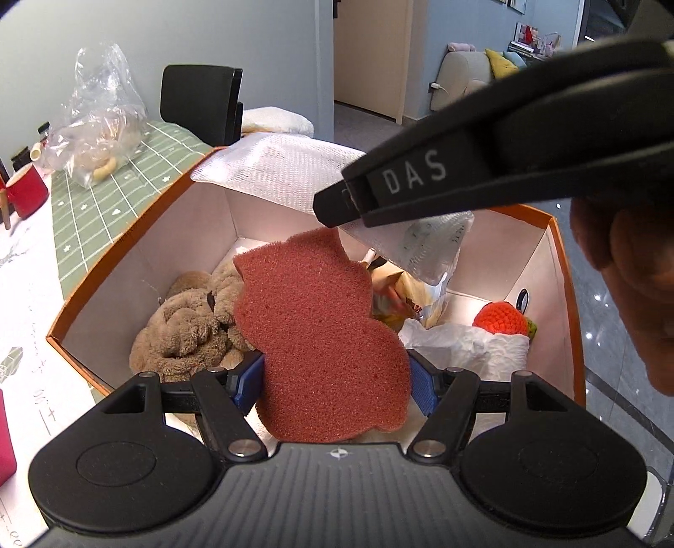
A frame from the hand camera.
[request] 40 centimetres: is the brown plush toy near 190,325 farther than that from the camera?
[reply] no
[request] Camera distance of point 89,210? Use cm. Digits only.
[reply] 39.8
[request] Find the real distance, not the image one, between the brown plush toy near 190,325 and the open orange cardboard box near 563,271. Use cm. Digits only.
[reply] 24.5
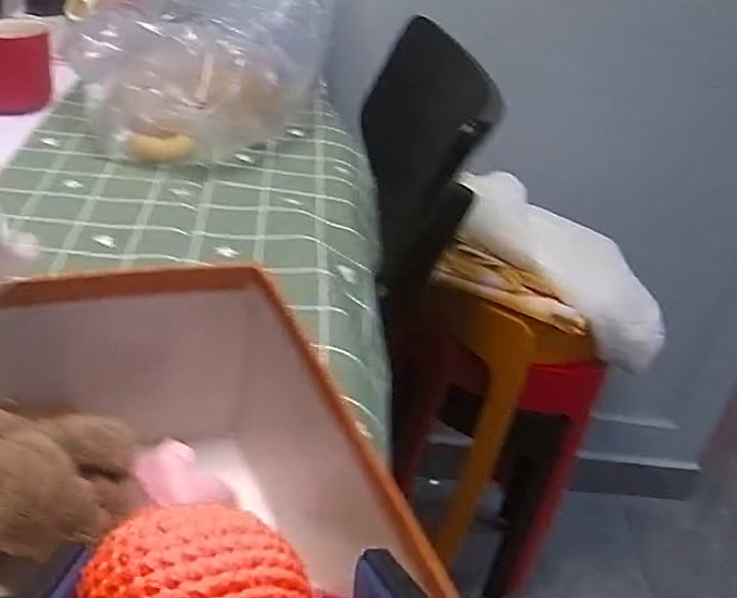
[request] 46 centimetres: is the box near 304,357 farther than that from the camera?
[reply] no
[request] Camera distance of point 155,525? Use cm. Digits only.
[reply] 12.4
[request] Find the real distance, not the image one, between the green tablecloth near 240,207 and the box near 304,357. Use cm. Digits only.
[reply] 36.6
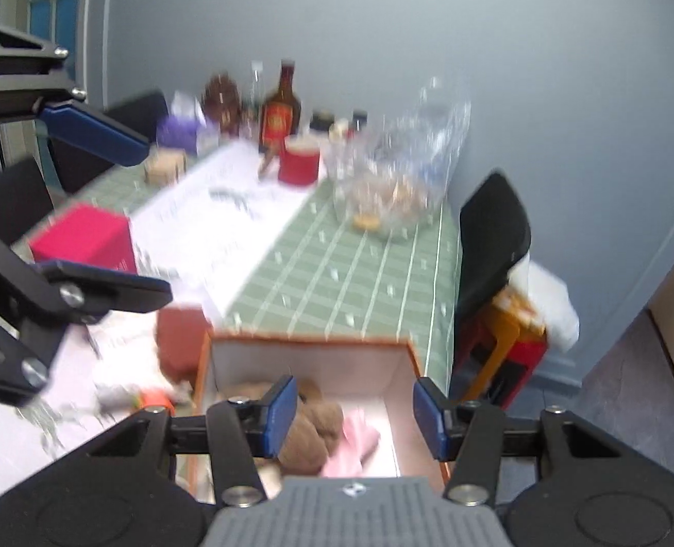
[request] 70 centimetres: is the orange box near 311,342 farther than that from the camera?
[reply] no
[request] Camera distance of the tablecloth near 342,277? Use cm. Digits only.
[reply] 65.0
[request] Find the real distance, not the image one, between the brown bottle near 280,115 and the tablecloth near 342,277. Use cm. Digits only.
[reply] 49.0
